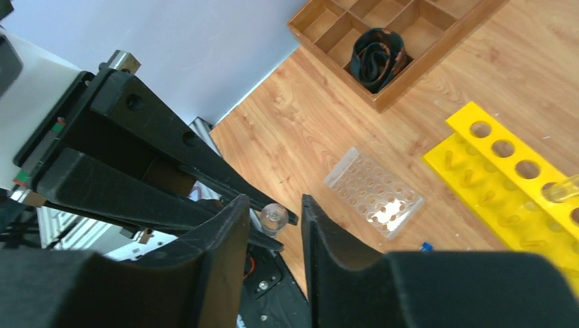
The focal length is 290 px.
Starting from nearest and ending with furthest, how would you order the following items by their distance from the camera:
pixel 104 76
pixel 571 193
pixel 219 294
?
1. pixel 219 294
2. pixel 104 76
3. pixel 571 193

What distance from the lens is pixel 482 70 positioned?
0.45 meters

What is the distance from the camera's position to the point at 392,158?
1.536ft

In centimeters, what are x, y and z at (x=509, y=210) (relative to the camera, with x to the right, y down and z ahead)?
(28.6, 6.2, 37.3)

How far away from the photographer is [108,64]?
140 mm

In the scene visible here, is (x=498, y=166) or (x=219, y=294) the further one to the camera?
(x=498, y=166)

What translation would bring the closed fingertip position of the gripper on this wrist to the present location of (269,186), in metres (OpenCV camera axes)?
(-0.027, 0.025, 0.403)

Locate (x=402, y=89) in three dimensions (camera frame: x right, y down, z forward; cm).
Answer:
(19.0, -11.9, 48.1)

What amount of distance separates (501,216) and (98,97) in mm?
448

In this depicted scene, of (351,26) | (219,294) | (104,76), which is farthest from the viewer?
(351,26)

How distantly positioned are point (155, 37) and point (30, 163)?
45.6 centimetres

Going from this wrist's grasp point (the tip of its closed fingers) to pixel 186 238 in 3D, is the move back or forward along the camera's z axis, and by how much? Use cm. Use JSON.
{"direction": "back", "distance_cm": 6.1}

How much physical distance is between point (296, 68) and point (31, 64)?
52.3cm

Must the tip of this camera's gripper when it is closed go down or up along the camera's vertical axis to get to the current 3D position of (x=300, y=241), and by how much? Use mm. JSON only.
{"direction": "down", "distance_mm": 114}

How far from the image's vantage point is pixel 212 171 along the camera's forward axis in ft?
0.52

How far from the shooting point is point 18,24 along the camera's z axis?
397 millimetres

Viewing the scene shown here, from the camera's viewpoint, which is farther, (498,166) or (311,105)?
(311,105)

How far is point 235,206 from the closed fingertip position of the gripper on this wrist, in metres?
0.03

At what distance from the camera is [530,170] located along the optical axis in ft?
1.05

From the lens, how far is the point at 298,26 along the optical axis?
597mm

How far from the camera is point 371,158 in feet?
1.58

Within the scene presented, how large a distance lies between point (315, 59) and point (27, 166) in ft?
1.76

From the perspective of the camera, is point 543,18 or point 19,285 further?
point 543,18

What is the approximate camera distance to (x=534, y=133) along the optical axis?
1.296 ft

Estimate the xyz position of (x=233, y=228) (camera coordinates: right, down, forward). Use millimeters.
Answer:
(-18, 22, 97)

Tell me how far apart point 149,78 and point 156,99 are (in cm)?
48.2
